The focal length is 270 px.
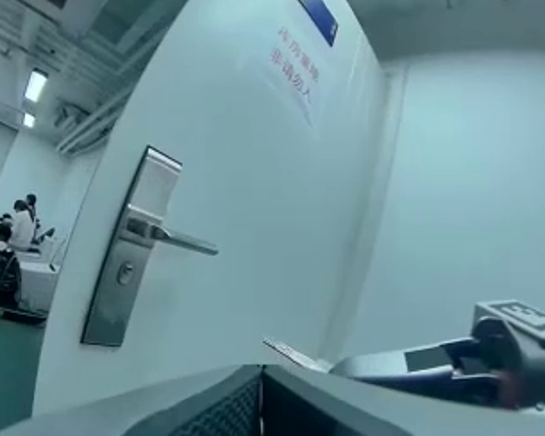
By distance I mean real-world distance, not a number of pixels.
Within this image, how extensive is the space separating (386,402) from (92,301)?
44.6 cm

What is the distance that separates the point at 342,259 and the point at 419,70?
3.222 feet

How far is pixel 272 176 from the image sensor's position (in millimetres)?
651

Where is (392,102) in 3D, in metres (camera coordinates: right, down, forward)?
(0.555, -0.535, 1.156)

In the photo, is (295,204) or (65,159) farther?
(65,159)

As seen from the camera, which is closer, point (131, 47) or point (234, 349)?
point (234, 349)

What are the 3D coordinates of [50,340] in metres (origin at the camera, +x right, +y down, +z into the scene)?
(-0.341, 0.188, 0.318)

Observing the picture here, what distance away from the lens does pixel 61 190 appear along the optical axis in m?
3.498

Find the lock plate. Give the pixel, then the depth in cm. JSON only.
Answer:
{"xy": [122, 268], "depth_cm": 39.9}

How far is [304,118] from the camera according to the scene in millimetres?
725

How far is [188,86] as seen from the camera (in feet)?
1.510

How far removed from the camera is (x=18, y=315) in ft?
5.667

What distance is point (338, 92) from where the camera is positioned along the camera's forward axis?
850mm

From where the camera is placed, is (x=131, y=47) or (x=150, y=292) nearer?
(x=150, y=292)

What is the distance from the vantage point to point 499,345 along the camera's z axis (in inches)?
5.70

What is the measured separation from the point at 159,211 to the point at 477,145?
1.124m

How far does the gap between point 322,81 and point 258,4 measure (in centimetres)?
30.1

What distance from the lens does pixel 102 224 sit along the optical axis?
37.5 centimetres
